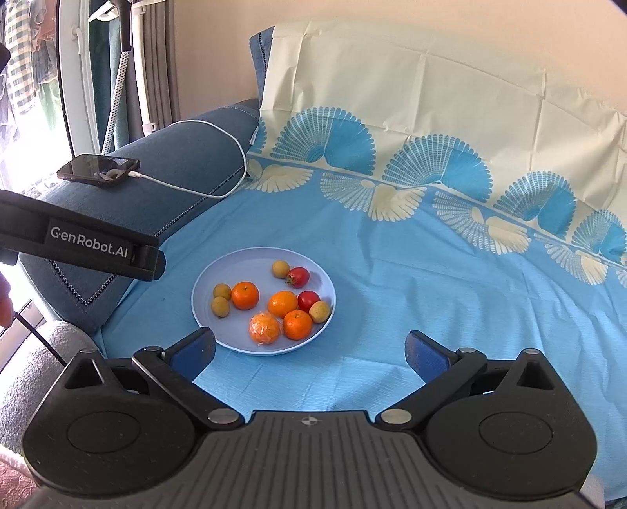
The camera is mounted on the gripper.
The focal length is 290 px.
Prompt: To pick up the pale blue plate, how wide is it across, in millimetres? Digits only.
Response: 197

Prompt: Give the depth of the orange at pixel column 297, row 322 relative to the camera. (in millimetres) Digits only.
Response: 355

